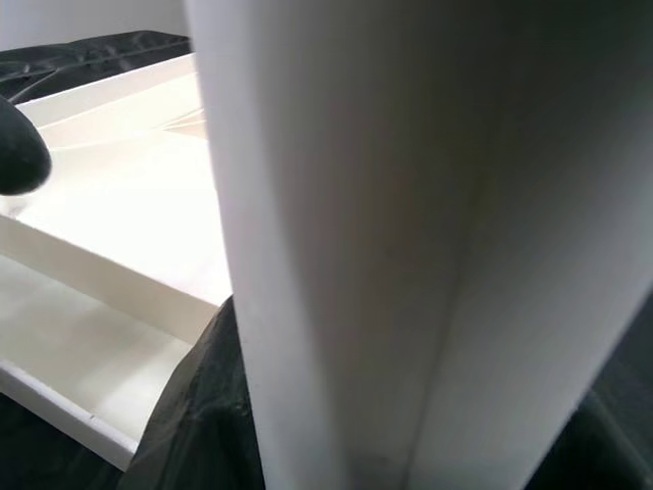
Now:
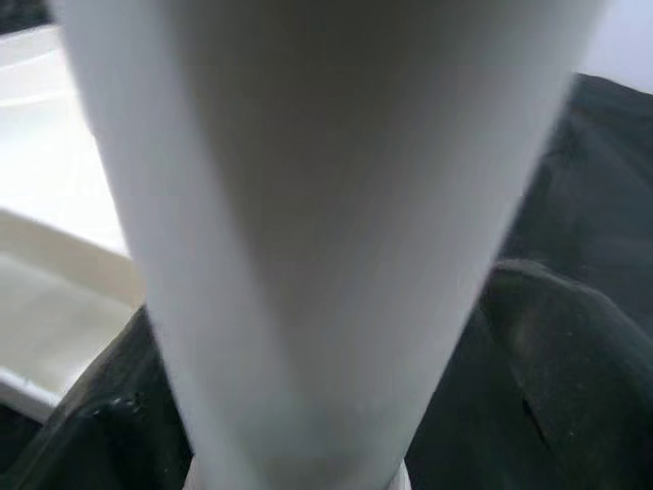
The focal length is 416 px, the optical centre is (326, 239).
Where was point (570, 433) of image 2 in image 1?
out of view
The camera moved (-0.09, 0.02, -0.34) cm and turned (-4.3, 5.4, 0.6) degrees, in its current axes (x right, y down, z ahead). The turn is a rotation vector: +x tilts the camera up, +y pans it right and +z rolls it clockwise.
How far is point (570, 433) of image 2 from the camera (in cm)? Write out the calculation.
In image 1: out of view, so can't triangulate
Depth by eye ≈ 6.7 cm
